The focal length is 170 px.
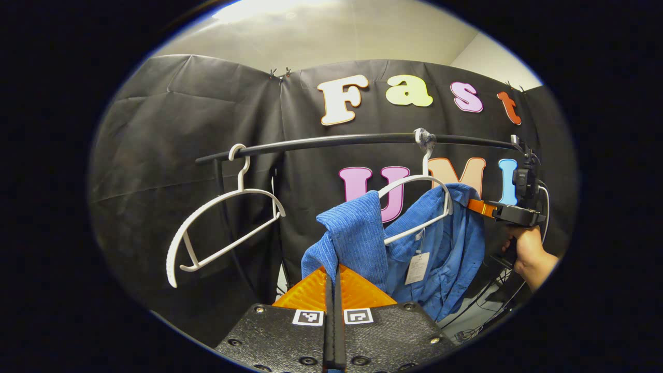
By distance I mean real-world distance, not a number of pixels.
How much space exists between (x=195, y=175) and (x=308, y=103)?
63.7cm

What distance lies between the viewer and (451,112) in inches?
20.90

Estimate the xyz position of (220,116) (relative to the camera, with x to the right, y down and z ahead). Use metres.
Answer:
(-0.449, -0.337, 0.488)

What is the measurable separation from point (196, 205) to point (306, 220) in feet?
1.665

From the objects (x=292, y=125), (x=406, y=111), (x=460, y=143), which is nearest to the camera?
(x=460, y=143)

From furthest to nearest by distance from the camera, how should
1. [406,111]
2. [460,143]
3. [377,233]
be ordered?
[406,111], [460,143], [377,233]

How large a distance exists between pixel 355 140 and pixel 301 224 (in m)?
0.649

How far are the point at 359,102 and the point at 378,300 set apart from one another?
790 millimetres

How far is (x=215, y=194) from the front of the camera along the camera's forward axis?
484mm

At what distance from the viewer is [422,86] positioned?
54.8 centimetres

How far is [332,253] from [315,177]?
2.104 ft

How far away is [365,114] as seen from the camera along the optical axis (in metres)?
0.653

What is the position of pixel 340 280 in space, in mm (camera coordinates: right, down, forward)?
(6, 76, 106)

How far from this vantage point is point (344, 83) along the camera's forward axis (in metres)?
0.659

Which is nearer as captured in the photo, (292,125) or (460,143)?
(460,143)

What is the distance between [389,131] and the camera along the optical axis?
25.00 inches

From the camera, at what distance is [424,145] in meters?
0.231

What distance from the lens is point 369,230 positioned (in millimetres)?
139

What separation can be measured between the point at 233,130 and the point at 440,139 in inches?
27.73

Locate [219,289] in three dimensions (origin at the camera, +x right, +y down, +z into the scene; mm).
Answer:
(-438, 440, 416)

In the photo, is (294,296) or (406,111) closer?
(294,296)

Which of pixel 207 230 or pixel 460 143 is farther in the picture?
pixel 207 230

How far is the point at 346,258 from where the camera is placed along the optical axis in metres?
0.131
